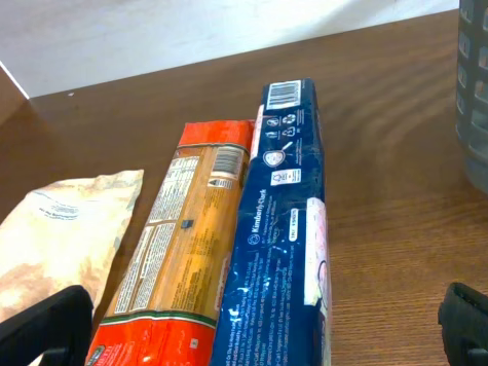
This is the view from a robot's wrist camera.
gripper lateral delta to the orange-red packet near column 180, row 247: Left by 3.0 in
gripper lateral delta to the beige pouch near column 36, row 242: Left by 9.1 in
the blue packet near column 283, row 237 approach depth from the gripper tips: 3.7 in
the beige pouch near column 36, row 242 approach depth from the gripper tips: 7.5 in
